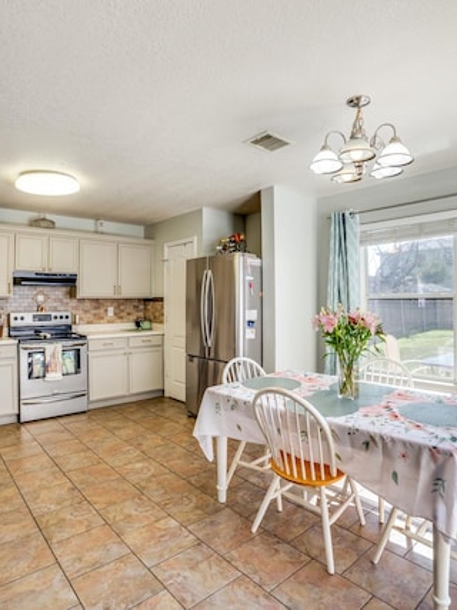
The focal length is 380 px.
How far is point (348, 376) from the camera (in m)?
2.266
